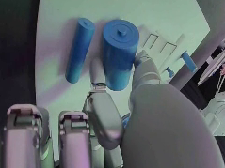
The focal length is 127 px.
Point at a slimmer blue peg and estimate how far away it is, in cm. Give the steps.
Position in the image: (78, 49)
Opposite edges: (71, 83), (87, 20)
Size in the image = sqrt((87 - 71)**2 + (83 - 20)**2) = 65 px
Actual size ~ 5.0 cm
Depth = focal length * actual size / size in the image = 127 * 5.0 / 65 = 9.8 cm
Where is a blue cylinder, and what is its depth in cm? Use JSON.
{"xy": [120, 55], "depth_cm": 10.4}
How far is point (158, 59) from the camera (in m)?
0.188
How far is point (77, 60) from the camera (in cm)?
10.2
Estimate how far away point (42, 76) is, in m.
0.106
